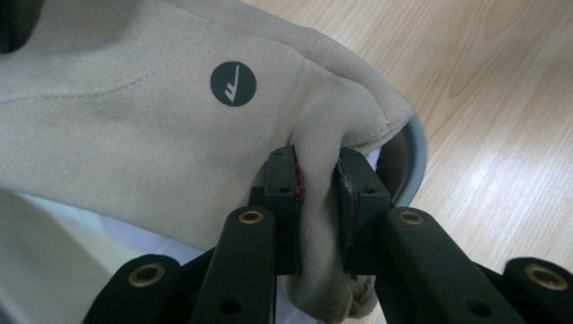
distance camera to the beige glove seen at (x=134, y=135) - 130 millimetres
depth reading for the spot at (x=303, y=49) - 134 millimetres
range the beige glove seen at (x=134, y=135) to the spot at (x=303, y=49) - 85 millimetres
